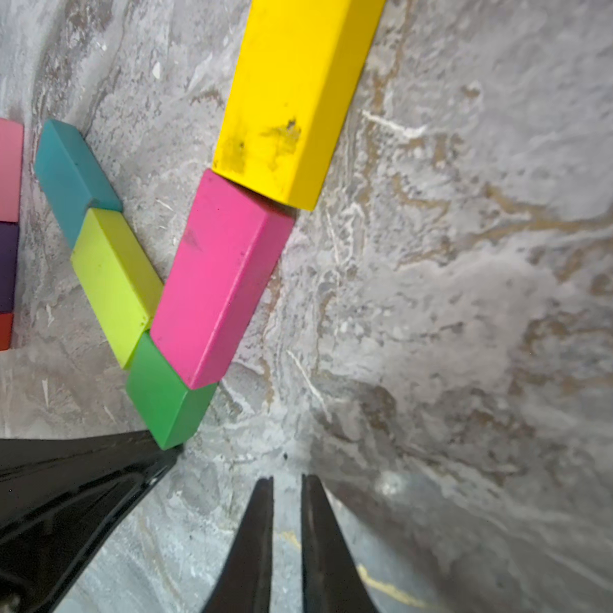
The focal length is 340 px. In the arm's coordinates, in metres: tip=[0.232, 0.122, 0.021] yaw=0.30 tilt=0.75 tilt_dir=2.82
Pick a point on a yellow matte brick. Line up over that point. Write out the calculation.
Yellow matte brick: pixel (291, 96)
Going straight down, the gripper lands at: (316, 478)
Error right in the picture ≈ 0.002 m
Error up in the picture ≈ 0.099 m
Picture right, in the arm's axes = (cos(yaw), sin(yaw)) = (cos(0.30), sin(0.30)) = (0.955, 0.296)
Picture up, in the arm's axes = (-sin(yaw), cos(yaw)) = (-0.296, 0.955)
Move = error right * picture right + error up * picture up = 0.002 * (0.955, 0.296) + 0.099 * (-0.296, 0.955) = (-0.027, 0.095) m
Goal = tip + move = (0.232, 0.122) + (-0.027, 0.095) = (0.205, 0.217) m
Distance to move = sqrt((-0.027)^2 + 0.095^2) = 0.099 m
Lined up before moving (within 0.02 m)? 0.099 >= 0.02, so no
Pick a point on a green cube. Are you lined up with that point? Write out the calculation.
Green cube: pixel (167, 393)
Going straight down, the gripper lands at: (316, 478)
Error right in the picture ≈ -0.052 m
Error up in the picture ≈ 0.018 m
Picture right, in the arm's axes = (cos(yaw), sin(yaw)) = (cos(0.30), sin(0.30)) = (0.955, 0.296)
Picture up, in the arm's axes = (-sin(yaw), cos(yaw)) = (-0.296, 0.955)
Move = error right * picture right + error up * picture up = -0.052 * (0.955, 0.296) + 0.018 * (-0.296, 0.955) = (-0.055, 0.002) m
Goal = tip + move = (0.232, 0.122) + (-0.055, 0.002) = (0.177, 0.124) m
Distance to move = sqrt((-0.055)^2 + 0.002^2) = 0.055 m
Lined up (within 0.02 m)? 0.055 >= 0.02, so no
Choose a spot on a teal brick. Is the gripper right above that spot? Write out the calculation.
Teal brick: pixel (74, 175)
Going straight down, the gripper lands at: (316, 478)
Error right in the picture ≈ -0.116 m
Error up in the picture ≈ 0.099 m
Picture right, in the arm's axes = (cos(yaw), sin(yaw)) = (cos(0.30), sin(0.30)) = (0.955, 0.296)
Picture up, in the arm's axes = (-sin(yaw), cos(yaw)) = (-0.296, 0.955)
Move = error right * picture right + error up * picture up = -0.116 * (0.955, 0.296) + 0.099 * (-0.296, 0.955) = (-0.140, 0.060) m
Goal = tip + move = (0.232, 0.122) + (-0.140, 0.060) = (0.092, 0.182) m
Distance to move = sqrt((-0.140)^2 + 0.060^2) = 0.152 m
Lined up (within 0.02 m)? 0.152 >= 0.02, so no
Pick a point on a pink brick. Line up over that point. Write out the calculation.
Pink brick: pixel (0, 167)
Going straight down, the gripper lands at: (316, 478)
Error right in the picture ≈ -0.230 m
Error up in the picture ≈ 0.122 m
Picture right, in the arm's axes = (cos(yaw), sin(yaw)) = (cos(0.30), sin(0.30)) = (0.955, 0.296)
Picture up, in the arm's axes = (-sin(yaw), cos(yaw)) = (-0.296, 0.955)
Move = error right * picture right + error up * picture up = -0.230 * (0.955, 0.296) + 0.122 * (-0.296, 0.955) = (-0.256, 0.048) m
Goal = tip + move = (0.232, 0.122) + (-0.256, 0.048) = (-0.024, 0.170) m
Distance to move = sqrt((-0.256)^2 + 0.048^2) = 0.260 m
Lined up before moving (within 0.02 m)? 0.260 >= 0.02, so no
